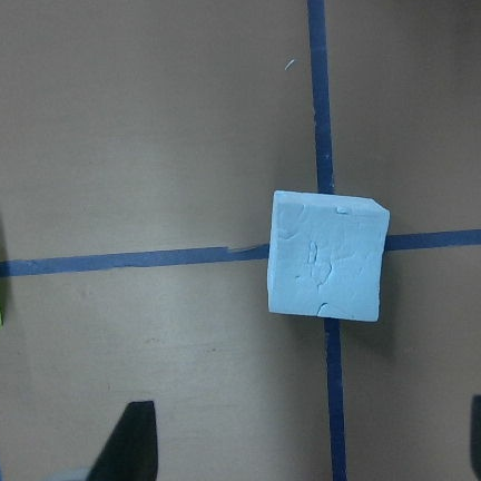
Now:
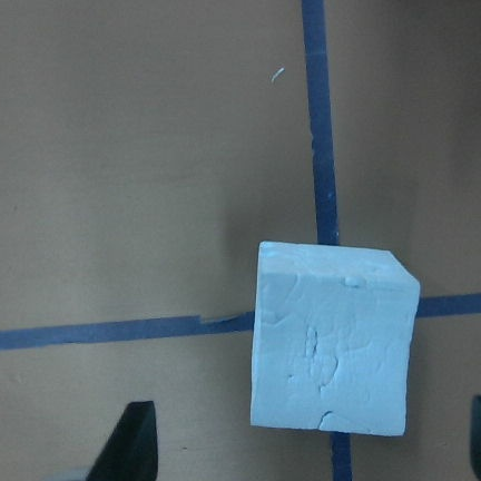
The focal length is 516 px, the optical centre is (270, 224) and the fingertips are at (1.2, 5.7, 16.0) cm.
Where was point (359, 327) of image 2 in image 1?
[346, 242]
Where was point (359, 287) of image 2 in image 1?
[346, 214]
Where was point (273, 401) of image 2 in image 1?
[285, 294]
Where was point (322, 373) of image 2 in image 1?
[320, 275]
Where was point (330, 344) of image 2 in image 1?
[326, 254]
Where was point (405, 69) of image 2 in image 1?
[384, 60]
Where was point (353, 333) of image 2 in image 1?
[342, 246]
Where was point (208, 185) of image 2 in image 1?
[236, 147]
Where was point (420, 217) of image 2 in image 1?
[395, 174]
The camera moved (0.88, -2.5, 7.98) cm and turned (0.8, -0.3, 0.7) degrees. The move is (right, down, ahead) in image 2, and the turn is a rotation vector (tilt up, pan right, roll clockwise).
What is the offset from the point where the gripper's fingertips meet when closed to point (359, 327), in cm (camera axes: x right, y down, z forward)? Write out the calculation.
Same point in image 1: (346, 242)
Lens distortion: small
Corrected for the turn = (346, 242) rotated by (-0.8, 0.3, -0.7) degrees = (349, 248)
Shift in y = 248 - 327 = -79 px
Pixels from centre = 248 - 224 = 24 px
Depth = (focal length * move down - pixels from centre * move ahead) / shift = (516 * (-2.5) - 24 * 7.98) / (-79) = (-1290 - 191.52) / (-79) = -1481.52 / (-79) = 18.8 cm
Right of the camera = (x - centre x) * depth / focal length = (359 - 270) * 18.8 / 516 = 3.2 cm
Down from the camera = (y - centre y) * depth / focal length = (327 - 224) * 18.8 / 516 = 3.8 cm
Offset = (right, down, depth) - fingertips = (3.2, 3.8, 18.8) - (1.2, 5.7, 16.0) = (2.0, -1.9, 2.8) cm
Is that point where the fingertips would close? no
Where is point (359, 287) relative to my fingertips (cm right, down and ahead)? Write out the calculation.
Same point in image 1: (346, 214)
Lens distortion: small
Corrected for the turn = (346, 214) rotated by (-0.8, 0.3, -0.7) degrees = (349, 220)
Shift in y = 220 - 287 = -67 px
Pixels from centre = 220 - 224 = -4 px
Depth = (focal length * move down - pixels from centre * move ahead) / shift = (516 * (-2.5) - (-4) * 7.98) / (-67) = (-1290 - (-31.92)) / (-67) = -1258.08 / (-67) = 18.8 cm
Right of the camera = (x - centre x) * depth / focal length = (359 - 270) * 18.8 / 516 = 3.2 cm
Down from the camera = (y - centre y) * depth / focal length = (287 - 224) * 18.8 / 516 = 2.3 cm
Offset = (right, down, depth) - fingertips = (3.2, 2.3, 18.8) - (1.2, 5.7, 16.0) = (2.0, -3.4, 2.8) cm
Is that point where the fingertips would close? no
